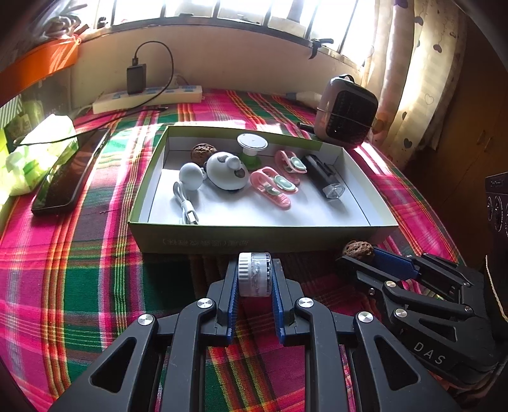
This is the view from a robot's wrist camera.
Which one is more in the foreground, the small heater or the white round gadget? The white round gadget.
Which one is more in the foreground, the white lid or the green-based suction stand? The white lid.
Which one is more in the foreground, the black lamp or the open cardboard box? The open cardboard box.
